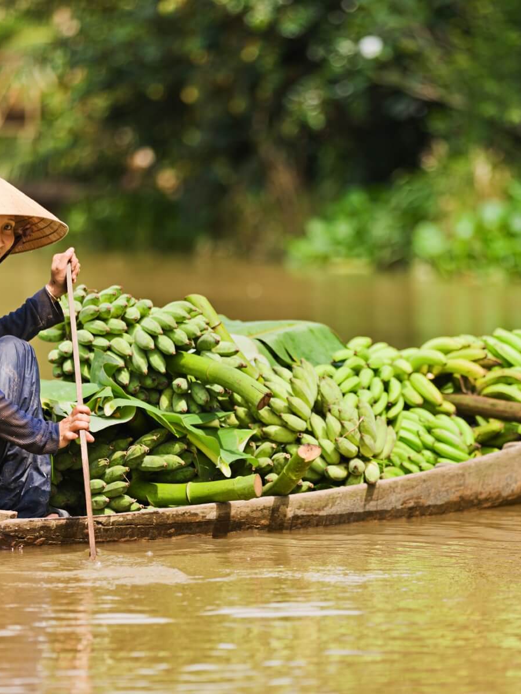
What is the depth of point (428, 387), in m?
14.508
